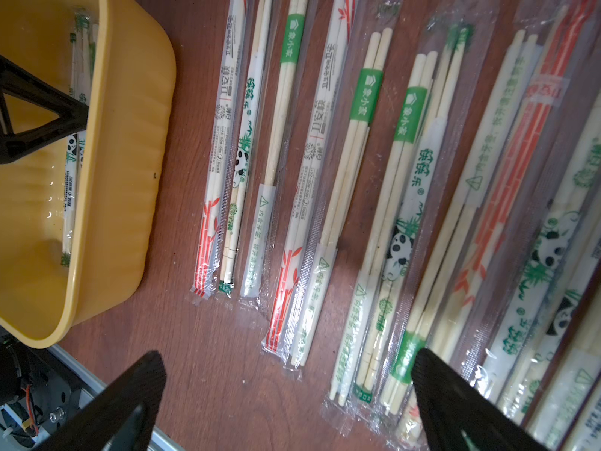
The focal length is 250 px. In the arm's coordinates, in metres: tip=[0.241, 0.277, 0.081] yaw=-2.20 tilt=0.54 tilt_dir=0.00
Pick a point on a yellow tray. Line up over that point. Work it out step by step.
Yellow tray: pixel (7, 201)
Going straight down, the gripper lands at: (331, 303)
Gap right in the picture ≈ -0.295 m
Gap up in the picture ≈ 0.062 m
Picture right, in the arm's axes = (cos(yaw), sin(yaw)) = (cos(-2.20), sin(-2.20)) = (-0.589, -0.808)
Picture up, in the arm's axes = (-sin(yaw), cos(yaw)) = (0.808, -0.589)
Move = gap right * picture right + gap up * picture up = -0.295 * (-0.589, -0.808) + 0.062 * (0.808, -0.589) = (0.224, 0.202) m
Target = tip + move = (0.241, 0.277) + (0.224, 0.202) = (0.465, 0.479) m
Length of the move = sqrt(0.224^2 + 0.202^2) = 0.302 m
Lined up before the move (within 0.02 m)? 0.302 >= 0.02, so no
